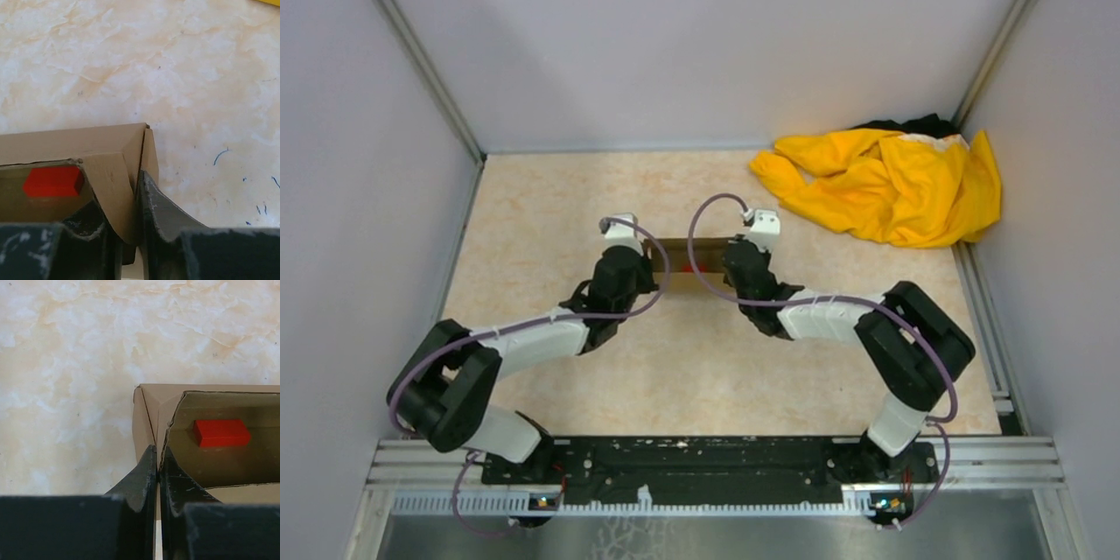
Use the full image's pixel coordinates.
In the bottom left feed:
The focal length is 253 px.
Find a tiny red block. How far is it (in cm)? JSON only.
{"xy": [221, 433], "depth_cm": 23.7}
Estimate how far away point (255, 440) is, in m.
0.25
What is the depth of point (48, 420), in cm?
23.1
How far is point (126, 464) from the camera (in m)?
0.23
